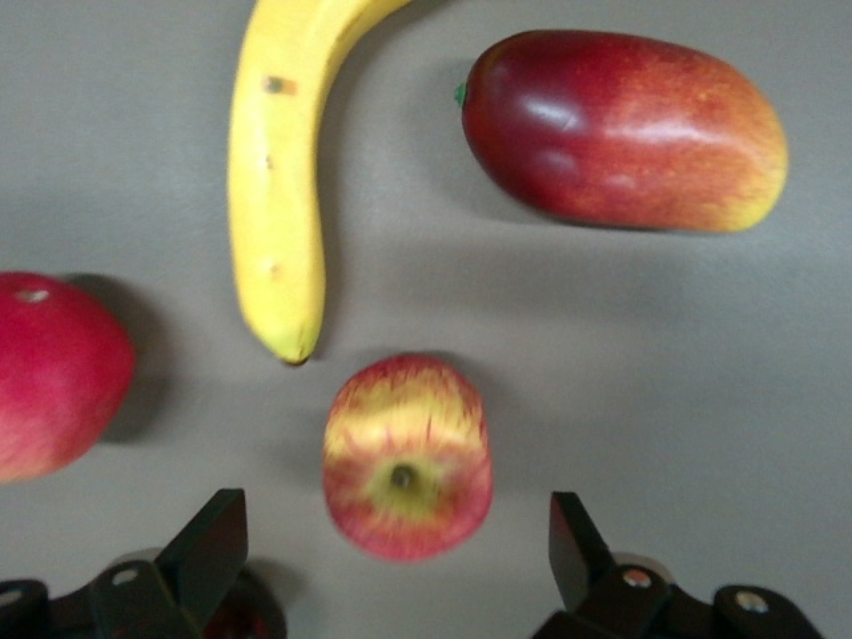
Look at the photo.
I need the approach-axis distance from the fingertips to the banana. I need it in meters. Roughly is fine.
0.03 m.

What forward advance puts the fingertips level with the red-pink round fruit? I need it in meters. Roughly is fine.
0.02 m.

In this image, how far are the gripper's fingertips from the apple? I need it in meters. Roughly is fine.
0.02 m.

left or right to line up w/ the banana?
Left.

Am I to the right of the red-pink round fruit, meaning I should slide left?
Yes.

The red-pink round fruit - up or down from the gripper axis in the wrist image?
Up.

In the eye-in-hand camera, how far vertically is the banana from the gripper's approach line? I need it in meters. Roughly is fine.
0.11 m up.

